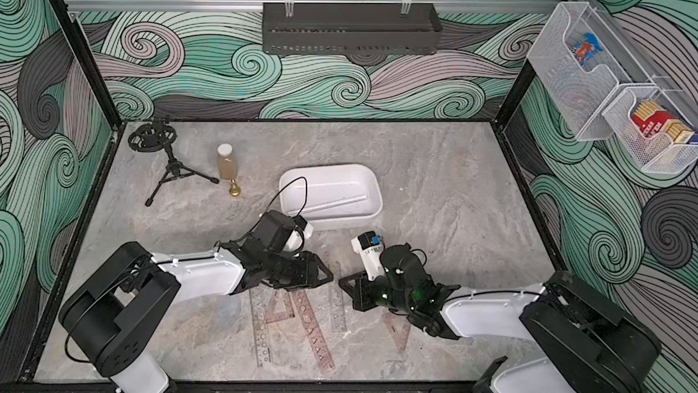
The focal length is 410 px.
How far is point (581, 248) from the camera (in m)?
0.946
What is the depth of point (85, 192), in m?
1.109
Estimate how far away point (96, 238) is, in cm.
98.3
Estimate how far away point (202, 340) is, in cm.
83.3
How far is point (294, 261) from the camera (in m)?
0.793
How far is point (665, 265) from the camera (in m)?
0.740
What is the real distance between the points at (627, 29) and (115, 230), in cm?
120.1
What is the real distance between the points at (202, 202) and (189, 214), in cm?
4.8
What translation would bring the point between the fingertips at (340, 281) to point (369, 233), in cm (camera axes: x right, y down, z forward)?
5.2, -11.8, -6.7
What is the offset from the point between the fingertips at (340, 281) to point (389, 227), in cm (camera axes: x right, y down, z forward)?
13.5, -9.8, 11.0
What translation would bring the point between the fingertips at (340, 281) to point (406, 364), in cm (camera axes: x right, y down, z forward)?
12.1, 13.8, -8.6
